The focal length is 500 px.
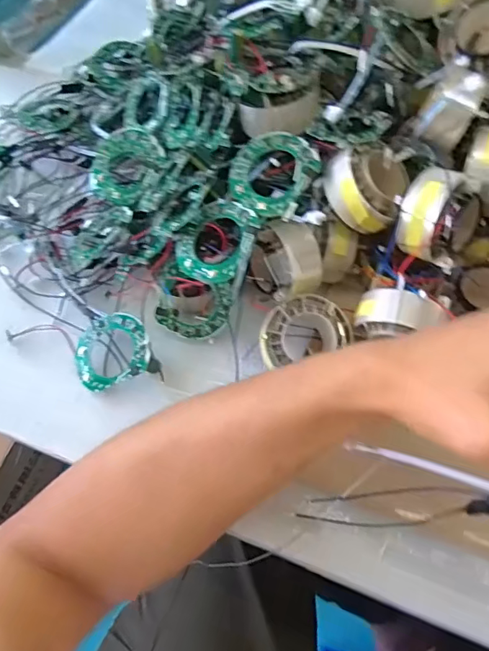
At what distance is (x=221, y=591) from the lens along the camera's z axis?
1.563ft

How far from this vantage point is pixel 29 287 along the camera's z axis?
44.9 centimetres

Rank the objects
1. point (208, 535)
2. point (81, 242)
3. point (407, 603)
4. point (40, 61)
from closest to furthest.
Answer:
point (208, 535) → point (407, 603) → point (81, 242) → point (40, 61)

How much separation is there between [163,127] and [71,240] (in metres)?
0.130

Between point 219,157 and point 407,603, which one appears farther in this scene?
point 219,157

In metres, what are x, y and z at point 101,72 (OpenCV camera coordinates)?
(-0.159, -0.282, 0.553)

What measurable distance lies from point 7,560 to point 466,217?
0.381 meters

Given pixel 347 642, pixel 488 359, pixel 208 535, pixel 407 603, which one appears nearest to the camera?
pixel 488 359

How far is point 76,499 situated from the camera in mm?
297

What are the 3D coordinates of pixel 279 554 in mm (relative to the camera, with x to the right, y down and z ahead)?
(24, 158, 342)

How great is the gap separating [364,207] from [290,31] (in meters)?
0.166

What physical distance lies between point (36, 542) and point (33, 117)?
1.378ft

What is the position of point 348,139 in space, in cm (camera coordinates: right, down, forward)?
(7.5, -13.5, 35.9)

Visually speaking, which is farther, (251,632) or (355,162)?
(251,632)

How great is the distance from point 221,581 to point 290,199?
0.364 meters

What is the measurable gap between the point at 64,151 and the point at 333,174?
30.2cm

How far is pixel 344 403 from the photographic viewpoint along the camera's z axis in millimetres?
258

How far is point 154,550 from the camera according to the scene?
0.297 m

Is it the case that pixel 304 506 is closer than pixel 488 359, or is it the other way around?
pixel 488 359

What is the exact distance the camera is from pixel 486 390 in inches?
8.62

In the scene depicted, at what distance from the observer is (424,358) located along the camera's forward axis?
243 mm

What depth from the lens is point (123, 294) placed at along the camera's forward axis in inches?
17.20

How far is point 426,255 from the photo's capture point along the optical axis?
1.202 feet
